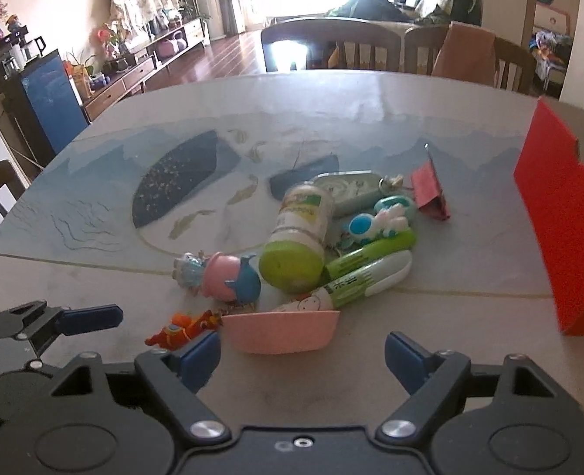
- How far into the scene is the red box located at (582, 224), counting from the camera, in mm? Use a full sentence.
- The red box located at (582, 224) sits 169mm from the camera.
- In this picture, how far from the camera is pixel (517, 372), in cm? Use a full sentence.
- The camera sees pixel (517, 372) at a depth of 6.8cm.
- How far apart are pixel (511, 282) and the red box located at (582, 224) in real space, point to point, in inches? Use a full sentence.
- The red box located at (582, 224) lies at a distance from pixel (511, 282) of about 3.1in.
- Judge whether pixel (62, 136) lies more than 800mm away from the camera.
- yes
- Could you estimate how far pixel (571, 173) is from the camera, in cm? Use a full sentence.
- Along the camera's viewing axis, pixel (571, 173) is 18.4cm out.
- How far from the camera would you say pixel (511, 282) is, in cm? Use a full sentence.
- The estimated depth of pixel (511, 282) from the camera is 21.9cm.
